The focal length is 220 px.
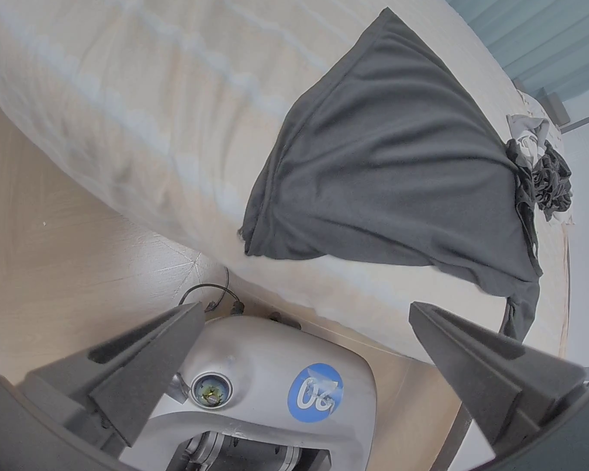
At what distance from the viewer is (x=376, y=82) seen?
0.599 ft

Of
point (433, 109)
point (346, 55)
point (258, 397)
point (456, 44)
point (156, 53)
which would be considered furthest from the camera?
point (456, 44)

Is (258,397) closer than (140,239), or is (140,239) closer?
(258,397)

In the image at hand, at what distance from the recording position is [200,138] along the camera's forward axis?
0.406 feet

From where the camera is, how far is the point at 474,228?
227mm

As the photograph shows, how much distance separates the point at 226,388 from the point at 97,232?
42.6 centimetres

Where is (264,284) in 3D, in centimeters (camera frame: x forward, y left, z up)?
(21.4, 2.9, -4.7)

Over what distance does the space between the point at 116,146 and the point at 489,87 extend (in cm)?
84.8

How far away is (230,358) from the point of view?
278 millimetres

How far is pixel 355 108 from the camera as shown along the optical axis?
0.16 meters

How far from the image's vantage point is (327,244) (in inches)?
5.88

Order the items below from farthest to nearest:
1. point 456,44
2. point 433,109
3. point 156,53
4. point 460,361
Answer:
point 456,44
point 433,109
point 156,53
point 460,361

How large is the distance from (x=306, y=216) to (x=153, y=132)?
0.363ft

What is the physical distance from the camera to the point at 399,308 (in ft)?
0.62

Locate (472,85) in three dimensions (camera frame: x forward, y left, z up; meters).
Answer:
(0.345, -0.408, 0.324)

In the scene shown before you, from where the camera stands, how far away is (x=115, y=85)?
10.2 cm

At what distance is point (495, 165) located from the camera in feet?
0.99

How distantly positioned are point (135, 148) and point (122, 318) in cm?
48.8

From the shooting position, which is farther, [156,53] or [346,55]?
[346,55]

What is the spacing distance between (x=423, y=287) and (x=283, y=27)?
27.6cm

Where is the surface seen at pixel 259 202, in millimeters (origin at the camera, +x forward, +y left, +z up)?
(133, 21, 19)

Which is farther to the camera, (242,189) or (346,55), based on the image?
(346,55)

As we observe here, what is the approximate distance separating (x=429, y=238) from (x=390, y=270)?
2.01 inches
